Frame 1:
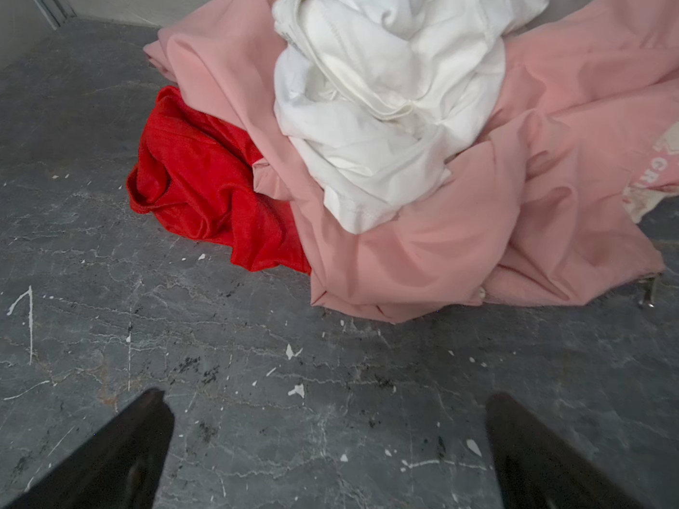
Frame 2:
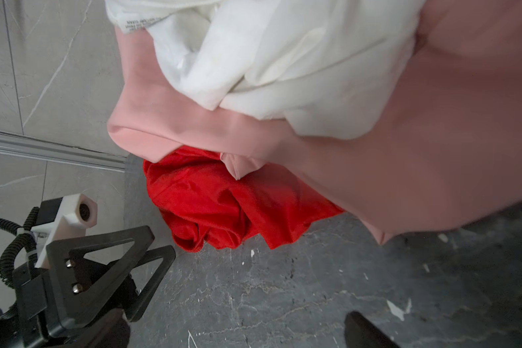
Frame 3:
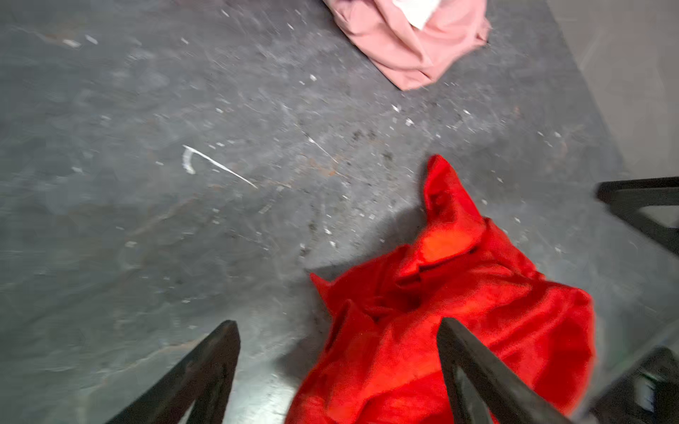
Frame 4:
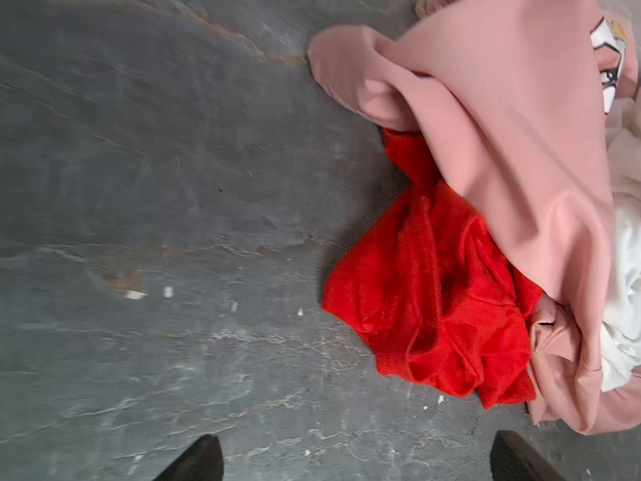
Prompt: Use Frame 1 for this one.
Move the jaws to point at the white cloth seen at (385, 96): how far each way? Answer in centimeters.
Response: right: 4.1; up: 5.8

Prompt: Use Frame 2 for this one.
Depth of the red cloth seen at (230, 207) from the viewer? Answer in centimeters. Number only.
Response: 18.7

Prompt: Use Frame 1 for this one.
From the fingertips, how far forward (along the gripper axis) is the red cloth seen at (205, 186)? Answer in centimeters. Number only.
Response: 18.7

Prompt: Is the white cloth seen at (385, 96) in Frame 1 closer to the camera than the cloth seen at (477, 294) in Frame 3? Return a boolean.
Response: False

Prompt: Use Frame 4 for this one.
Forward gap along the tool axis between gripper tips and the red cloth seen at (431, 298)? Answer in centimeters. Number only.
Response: 9.9

